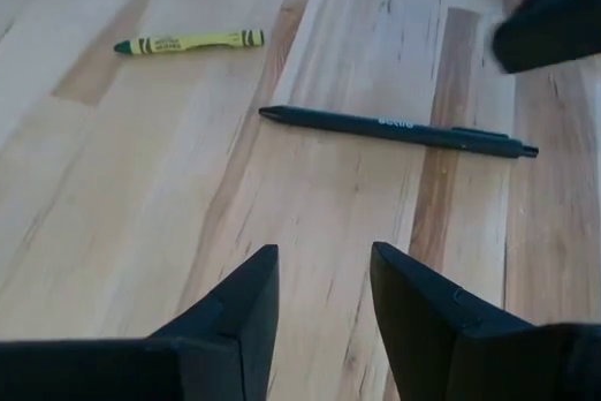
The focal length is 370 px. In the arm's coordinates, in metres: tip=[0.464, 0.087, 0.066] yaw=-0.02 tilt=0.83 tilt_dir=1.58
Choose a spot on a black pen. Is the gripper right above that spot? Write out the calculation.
Black pen: at (396, 131)
Going straight down, the gripper lands at: (314, 304)
Error right in the picture ≈ 0.045 m
Error up in the picture ≈ 0.086 m
Picture right, in the arm's axes = (cos(yaw), sin(yaw)) = (cos(-0.02), sin(-0.02)) = (1.000, -0.020)
Picture up, in the arm's axes = (-sin(yaw), cos(yaw)) = (0.020, 1.000)
Move = error right * picture right + error up * picture up = 0.045 * (1.000, -0.020) + 0.086 * (0.020, 1.000) = (0.047, 0.085) m
New position = tip + move = (0.464, 0.087) + (0.047, 0.085) = (0.511, 0.172) m
Distance to move = sqrt(0.047^2 + 0.085^2) = 0.097 m
Lined up (within 0.02 m)? 0.097 >= 0.02, so no
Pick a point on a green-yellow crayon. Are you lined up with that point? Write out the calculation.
Green-yellow crayon: at (189, 40)
Going straight down, the gripper lands at: (314, 304)
Error right in the picture ≈ -0.071 m
Error up in the picture ≈ 0.150 m
Picture right, in the arm's axes = (cos(yaw), sin(yaw)) = (cos(-0.02), sin(-0.02)) = (1.000, -0.020)
Picture up, in the arm's axes = (-sin(yaw), cos(yaw)) = (0.020, 1.000)
Move = error right * picture right + error up * picture up = -0.071 * (1.000, -0.020) + 0.150 * (0.020, 1.000) = (-0.068, 0.151) m
New position = tip + move = (0.464, 0.087) + (-0.068, 0.151) = (0.396, 0.238) m
Distance to move = sqrt((-0.068)^2 + 0.151^2) = 0.166 m
Lined up (within 0.02 m)? 0.166 >= 0.02, so no
